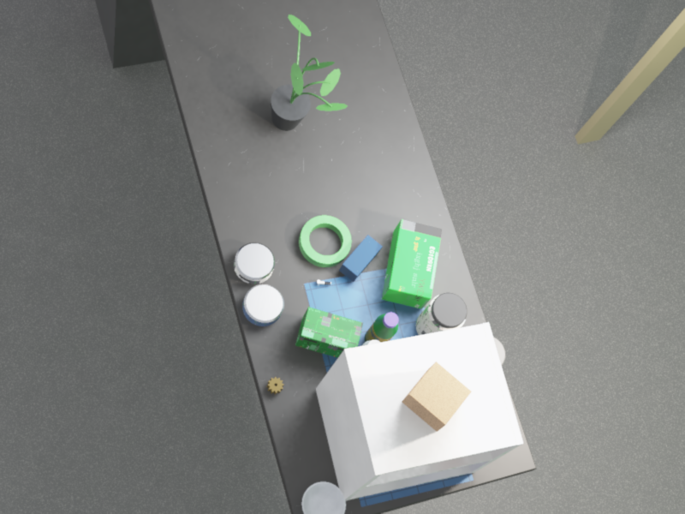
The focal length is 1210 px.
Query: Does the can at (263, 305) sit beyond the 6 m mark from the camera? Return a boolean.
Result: False
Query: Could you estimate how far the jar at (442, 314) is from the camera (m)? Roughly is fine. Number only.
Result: 2.5
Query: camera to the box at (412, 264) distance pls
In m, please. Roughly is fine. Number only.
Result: 2.6
